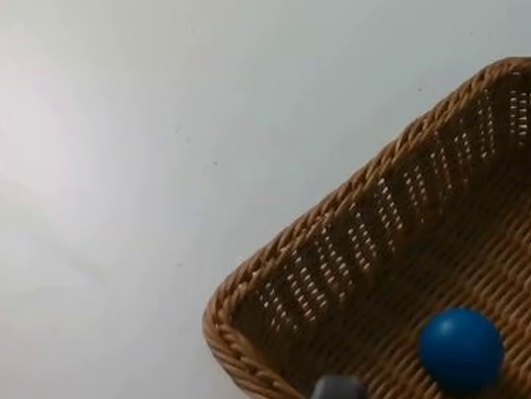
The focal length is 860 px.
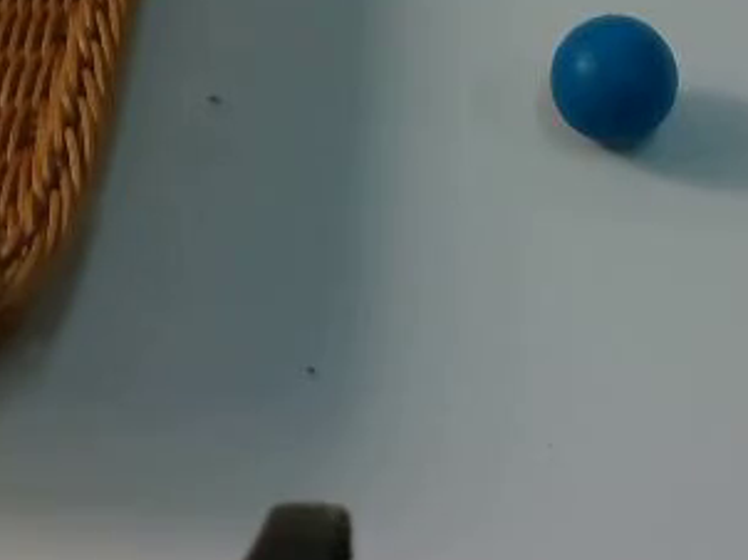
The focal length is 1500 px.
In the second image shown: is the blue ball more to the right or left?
right
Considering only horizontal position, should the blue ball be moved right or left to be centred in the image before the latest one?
left
